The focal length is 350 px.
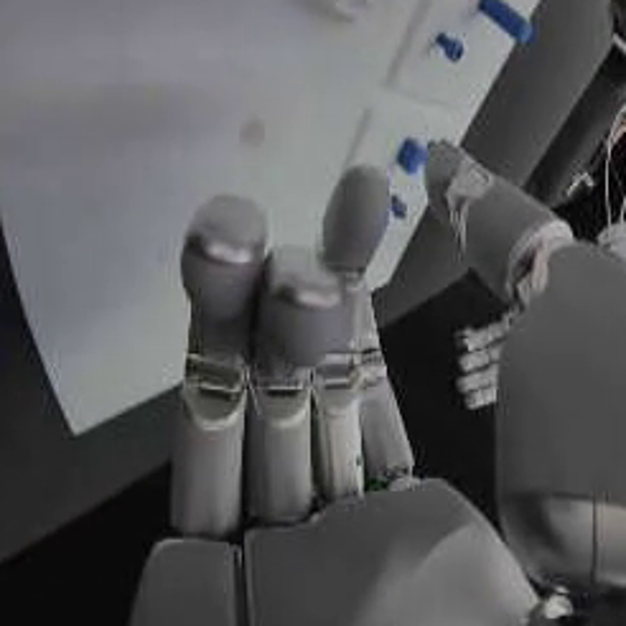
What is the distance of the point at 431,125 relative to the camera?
0.276 meters

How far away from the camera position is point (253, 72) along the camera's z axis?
6.37 inches

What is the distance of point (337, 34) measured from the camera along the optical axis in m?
0.169

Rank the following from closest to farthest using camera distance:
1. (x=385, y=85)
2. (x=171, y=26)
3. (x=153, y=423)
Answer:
(x=171, y=26) < (x=385, y=85) < (x=153, y=423)

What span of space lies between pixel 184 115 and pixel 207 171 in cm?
3.4

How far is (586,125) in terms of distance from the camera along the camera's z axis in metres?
0.897

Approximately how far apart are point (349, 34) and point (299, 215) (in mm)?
115

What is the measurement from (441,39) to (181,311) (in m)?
0.241

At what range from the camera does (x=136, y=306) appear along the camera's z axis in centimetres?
21.7

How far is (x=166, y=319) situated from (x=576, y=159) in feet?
4.584

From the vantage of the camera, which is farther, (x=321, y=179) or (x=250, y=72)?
(x=321, y=179)

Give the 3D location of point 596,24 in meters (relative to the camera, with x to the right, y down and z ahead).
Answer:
(0.397, -0.354, 0.310)

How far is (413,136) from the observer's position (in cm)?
27.2

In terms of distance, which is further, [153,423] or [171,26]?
[153,423]

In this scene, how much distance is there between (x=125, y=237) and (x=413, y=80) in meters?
0.207

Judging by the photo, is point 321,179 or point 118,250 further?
point 321,179

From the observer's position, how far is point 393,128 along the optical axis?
0.821ft

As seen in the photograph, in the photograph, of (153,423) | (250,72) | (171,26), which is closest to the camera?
(171,26)

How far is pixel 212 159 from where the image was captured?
7.25 inches

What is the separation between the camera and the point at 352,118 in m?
0.221

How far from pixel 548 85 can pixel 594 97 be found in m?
0.905

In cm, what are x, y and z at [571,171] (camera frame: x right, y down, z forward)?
(97.0, -44.1, 100.2)

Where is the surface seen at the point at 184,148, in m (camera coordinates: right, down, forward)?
(-0.070, -0.066, 0.170)
